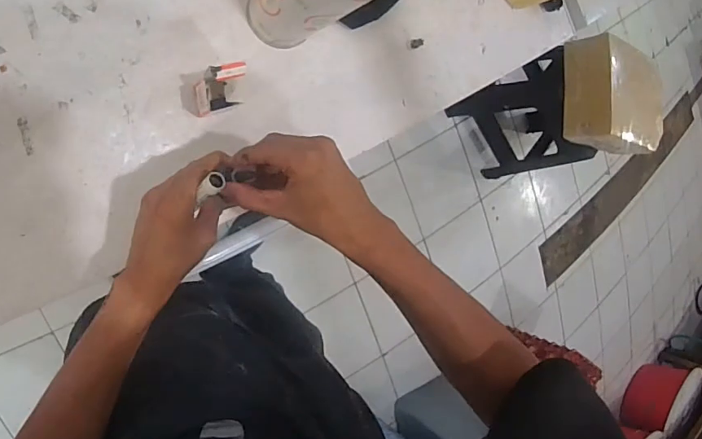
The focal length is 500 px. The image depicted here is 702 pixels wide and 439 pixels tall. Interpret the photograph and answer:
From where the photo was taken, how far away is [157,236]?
40.2cm

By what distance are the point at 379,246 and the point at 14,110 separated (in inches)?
16.36

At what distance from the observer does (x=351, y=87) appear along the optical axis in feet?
2.131

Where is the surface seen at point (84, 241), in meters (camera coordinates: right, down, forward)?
(-0.297, 0.031, 0.507)

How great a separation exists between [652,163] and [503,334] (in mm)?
2440

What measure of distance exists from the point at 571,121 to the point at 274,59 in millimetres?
1002

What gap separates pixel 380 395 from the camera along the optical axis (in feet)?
5.717

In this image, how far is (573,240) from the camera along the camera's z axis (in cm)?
203.5

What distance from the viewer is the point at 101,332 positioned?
0.386 metres

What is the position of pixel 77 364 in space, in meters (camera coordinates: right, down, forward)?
(-0.226, 0.133, 0.372)

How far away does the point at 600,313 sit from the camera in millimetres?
2194

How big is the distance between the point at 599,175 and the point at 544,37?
4.873 feet

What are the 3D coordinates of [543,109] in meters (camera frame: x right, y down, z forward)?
(0.699, -0.356, 1.650)

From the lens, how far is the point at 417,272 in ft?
1.406

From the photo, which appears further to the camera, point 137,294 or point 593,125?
point 593,125

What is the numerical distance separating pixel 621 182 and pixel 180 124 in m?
2.229

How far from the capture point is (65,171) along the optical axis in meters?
0.489

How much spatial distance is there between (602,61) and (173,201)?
1.205m

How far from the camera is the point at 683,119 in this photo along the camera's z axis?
2447 mm
